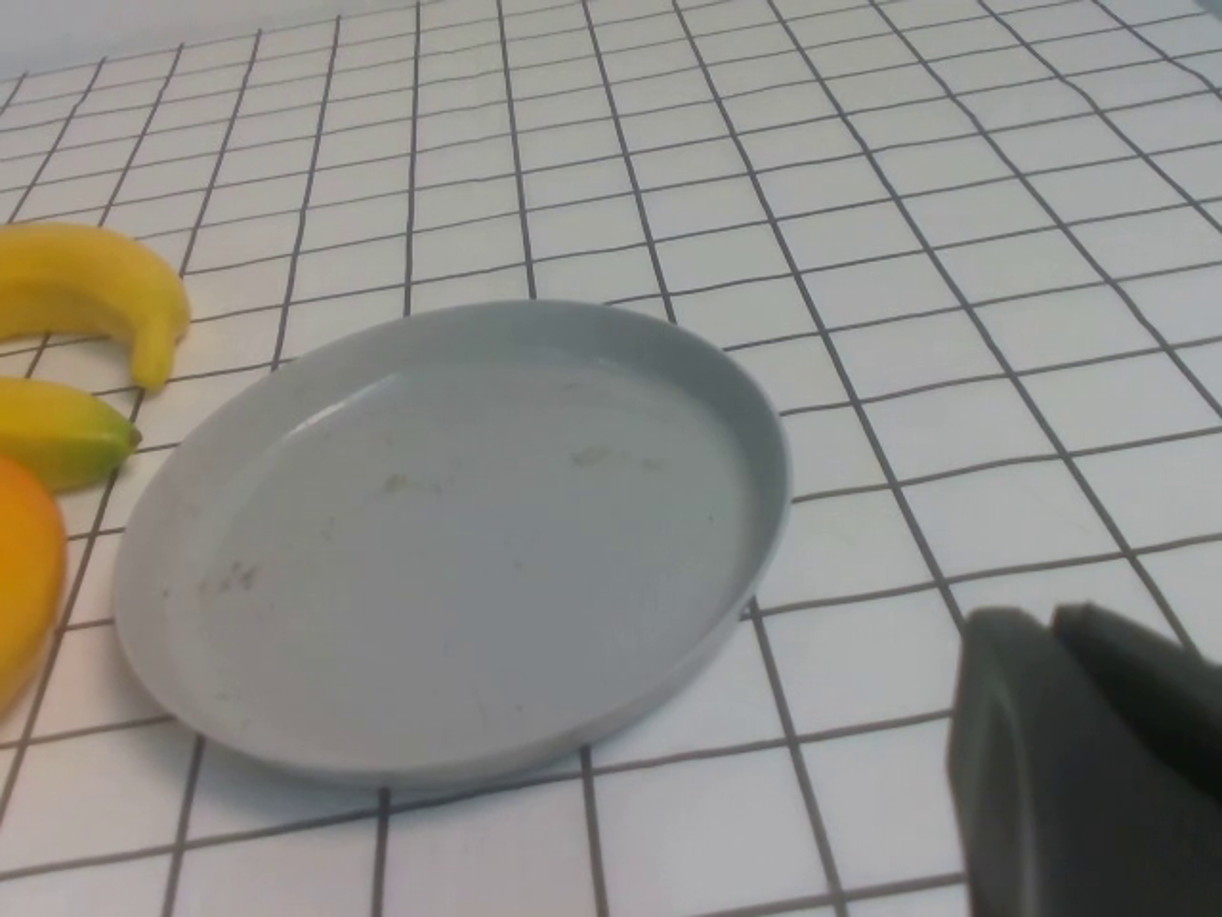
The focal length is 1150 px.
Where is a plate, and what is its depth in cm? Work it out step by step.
Position in the image: (464, 535)
Edges: (125, 651), (784, 441)
Span in pixels = √((784 − 125)² + (651 − 441)²) = 692 px
True span ≈ 18.7 cm
Distance from the camera = focal length × true span / span in pixels = 1150 × 18.7 / 692 = 31.1 cm
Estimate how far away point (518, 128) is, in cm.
54.9
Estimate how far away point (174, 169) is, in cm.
57.2
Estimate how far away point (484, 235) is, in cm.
47.6
